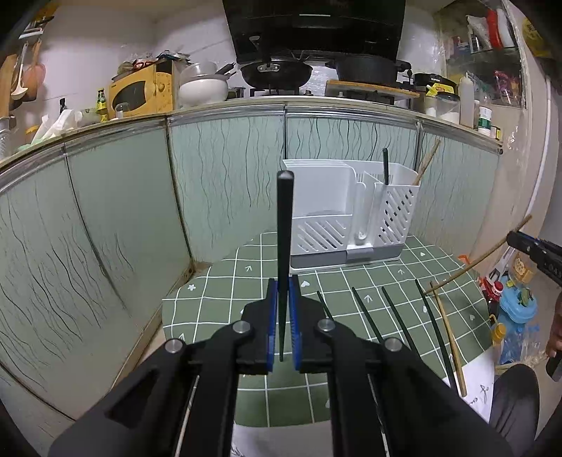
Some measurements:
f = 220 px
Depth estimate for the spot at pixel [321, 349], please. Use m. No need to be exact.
About 0.07 metres from the camera.

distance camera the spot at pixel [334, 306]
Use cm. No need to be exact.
Estimated at 31 centimetres.

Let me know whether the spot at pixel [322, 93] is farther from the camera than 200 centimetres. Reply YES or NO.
NO.

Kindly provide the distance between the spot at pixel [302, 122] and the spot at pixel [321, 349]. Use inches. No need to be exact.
It's about 27 inches.

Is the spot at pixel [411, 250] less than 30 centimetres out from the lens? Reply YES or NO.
NO.

